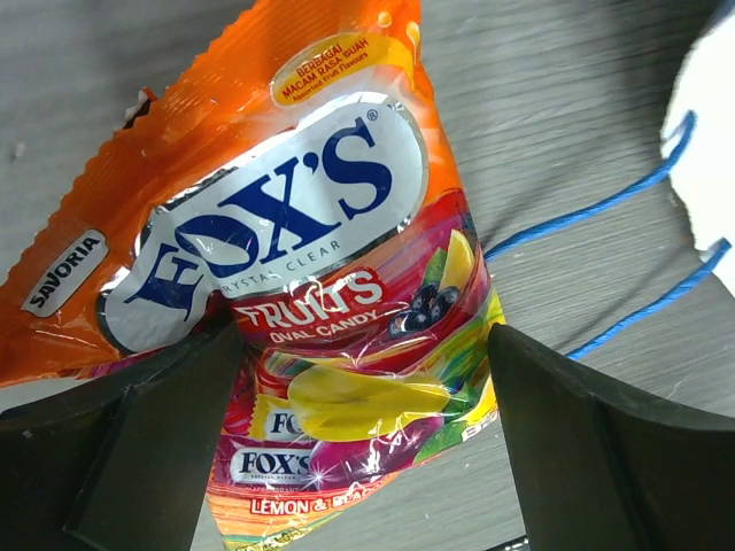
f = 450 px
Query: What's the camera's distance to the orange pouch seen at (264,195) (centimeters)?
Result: 9.8 cm
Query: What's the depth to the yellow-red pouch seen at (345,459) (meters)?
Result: 0.133 m
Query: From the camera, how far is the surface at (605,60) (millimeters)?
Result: 133 mm
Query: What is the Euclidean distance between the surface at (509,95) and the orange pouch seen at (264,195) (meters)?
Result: 0.080 m
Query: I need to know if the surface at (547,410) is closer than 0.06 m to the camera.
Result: no
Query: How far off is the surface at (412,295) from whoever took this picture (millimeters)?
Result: 115 mm
